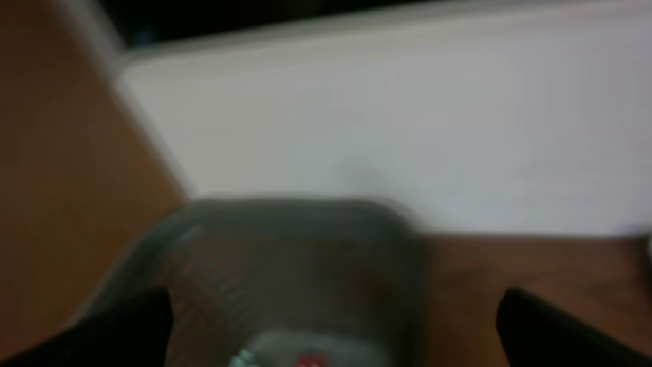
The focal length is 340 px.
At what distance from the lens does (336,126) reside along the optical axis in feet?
1.725

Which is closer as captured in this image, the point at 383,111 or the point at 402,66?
the point at 402,66

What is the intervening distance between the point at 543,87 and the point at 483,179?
0.159 m

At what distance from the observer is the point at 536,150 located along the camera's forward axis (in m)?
0.469

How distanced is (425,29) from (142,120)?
1.626 ft

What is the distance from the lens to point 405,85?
1.492 feet

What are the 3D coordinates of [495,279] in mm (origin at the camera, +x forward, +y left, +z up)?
(539, -270, -153)

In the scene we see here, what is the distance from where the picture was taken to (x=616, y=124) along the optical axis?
0.418 m

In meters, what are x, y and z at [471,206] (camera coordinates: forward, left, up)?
(0.566, -0.243, -0.039)

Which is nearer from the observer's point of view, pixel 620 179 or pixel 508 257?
pixel 620 179

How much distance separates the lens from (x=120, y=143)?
0.579m

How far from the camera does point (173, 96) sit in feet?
1.849

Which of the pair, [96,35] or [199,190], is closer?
[96,35]

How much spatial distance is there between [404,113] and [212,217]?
0.290 metres

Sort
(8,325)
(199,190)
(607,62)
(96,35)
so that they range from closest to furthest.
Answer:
(607,62) → (8,325) → (96,35) → (199,190)

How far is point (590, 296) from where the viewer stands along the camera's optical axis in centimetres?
48.6

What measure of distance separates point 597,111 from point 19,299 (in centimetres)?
76.1

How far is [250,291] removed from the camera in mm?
457

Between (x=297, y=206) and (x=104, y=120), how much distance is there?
1.302 feet

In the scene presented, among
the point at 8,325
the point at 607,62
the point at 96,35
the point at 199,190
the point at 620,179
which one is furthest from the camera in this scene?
the point at 199,190

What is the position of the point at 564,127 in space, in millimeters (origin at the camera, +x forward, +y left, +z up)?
(436, -310, 73)

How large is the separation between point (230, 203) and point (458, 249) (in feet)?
1.340

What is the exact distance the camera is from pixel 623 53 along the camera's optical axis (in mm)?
367
